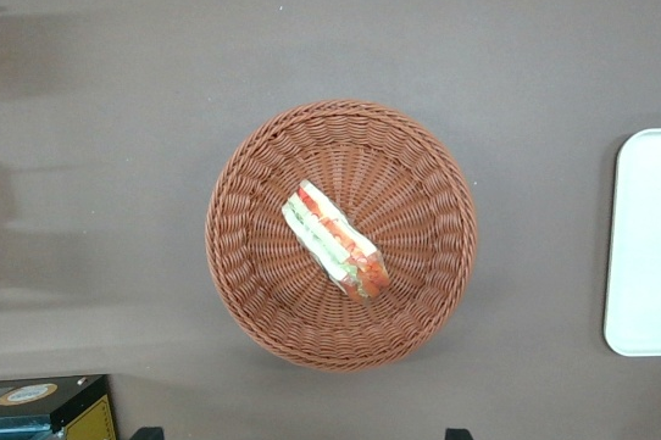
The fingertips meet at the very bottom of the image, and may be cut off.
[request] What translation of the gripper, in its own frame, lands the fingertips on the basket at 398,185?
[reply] right: 7.6 cm, then up: 10.0 cm, then forward: 39.6 cm
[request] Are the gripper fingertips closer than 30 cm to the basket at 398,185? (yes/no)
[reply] no
